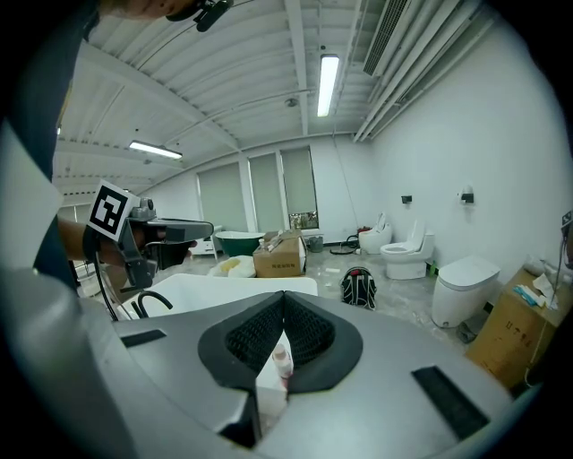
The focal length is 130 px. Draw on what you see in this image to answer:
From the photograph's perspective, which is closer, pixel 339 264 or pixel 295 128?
pixel 339 264

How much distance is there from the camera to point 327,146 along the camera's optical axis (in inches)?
112.37

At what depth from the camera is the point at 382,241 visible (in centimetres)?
218.3

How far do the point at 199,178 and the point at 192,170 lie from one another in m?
0.329

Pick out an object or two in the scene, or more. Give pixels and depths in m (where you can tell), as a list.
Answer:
- tub [233, 285]: 1.041 m
- bottle [283, 363]

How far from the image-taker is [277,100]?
5.617 ft

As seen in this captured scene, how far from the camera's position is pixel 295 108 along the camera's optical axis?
76.50 inches

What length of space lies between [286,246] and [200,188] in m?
3.259

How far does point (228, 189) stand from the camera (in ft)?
11.061

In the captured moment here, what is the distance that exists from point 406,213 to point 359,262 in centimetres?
119.3

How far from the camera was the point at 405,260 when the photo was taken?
1.353m

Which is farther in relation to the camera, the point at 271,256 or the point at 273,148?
the point at 273,148

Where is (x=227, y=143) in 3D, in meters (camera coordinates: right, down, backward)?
(-1.263, -1.776, -2.511)

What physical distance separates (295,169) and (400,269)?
9.541 ft

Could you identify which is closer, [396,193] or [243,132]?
[396,193]

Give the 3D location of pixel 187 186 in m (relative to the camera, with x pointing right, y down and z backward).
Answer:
(-2.949, -1.181, -3.421)

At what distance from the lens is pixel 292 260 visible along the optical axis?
76.14 inches

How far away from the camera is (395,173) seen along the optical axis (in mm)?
2010
